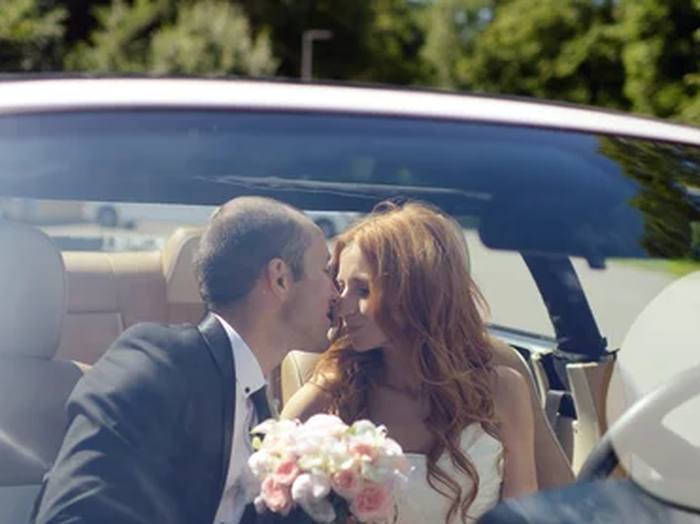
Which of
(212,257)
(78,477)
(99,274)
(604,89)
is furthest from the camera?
(604,89)

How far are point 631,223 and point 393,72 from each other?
70.5 metres

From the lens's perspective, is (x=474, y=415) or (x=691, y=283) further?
(x=474, y=415)

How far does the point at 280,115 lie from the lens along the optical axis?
189cm

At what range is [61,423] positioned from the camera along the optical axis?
172cm

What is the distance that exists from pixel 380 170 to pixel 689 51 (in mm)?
43782

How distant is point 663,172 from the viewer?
7.00 feet

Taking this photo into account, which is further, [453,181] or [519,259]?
[519,259]

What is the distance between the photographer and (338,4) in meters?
64.9

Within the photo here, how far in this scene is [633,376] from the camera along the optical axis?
2233 mm

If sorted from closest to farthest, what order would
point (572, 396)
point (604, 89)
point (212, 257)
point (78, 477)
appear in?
point (78, 477) < point (212, 257) < point (572, 396) < point (604, 89)

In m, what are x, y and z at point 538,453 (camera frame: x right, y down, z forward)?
(0.35, 0.36, 2.48)

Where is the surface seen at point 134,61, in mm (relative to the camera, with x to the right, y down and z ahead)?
(-8817, -8235, 54145)

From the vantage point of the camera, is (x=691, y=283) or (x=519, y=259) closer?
(x=691, y=283)

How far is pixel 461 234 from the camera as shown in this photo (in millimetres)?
2354

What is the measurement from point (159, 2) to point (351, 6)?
39.6 ft

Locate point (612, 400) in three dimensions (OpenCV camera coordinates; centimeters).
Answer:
(44, 23, 222)

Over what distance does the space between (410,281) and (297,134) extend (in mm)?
632

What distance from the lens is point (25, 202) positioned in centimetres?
203

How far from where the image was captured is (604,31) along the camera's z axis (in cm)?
7196

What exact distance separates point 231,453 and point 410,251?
69 cm

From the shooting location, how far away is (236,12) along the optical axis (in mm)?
58797

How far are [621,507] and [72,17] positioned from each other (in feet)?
211
